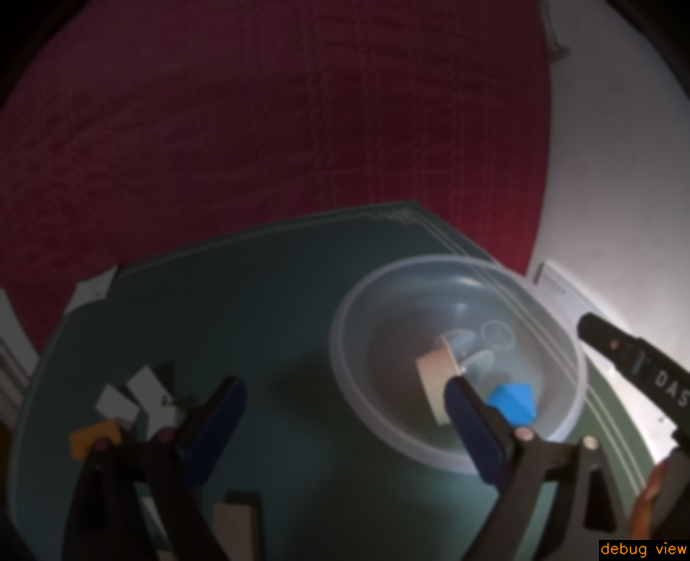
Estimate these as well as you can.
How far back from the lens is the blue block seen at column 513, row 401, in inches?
5.6 inches.

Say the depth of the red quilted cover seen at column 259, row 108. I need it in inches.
13.5 inches.

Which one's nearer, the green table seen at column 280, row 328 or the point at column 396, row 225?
The green table seen at column 280, row 328.

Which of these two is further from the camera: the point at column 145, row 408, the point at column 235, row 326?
The point at column 235, row 326.

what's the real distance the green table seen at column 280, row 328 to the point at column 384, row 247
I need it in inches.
7.5 inches.

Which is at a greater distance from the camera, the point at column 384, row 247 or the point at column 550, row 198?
The point at column 550, row 198.

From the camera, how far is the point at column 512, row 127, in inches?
18.0 inches.

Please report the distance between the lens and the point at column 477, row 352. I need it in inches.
8.2 inches.

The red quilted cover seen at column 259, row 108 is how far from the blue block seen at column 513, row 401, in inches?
20.2 inches.

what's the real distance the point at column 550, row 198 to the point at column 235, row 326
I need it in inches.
35.6 inches.

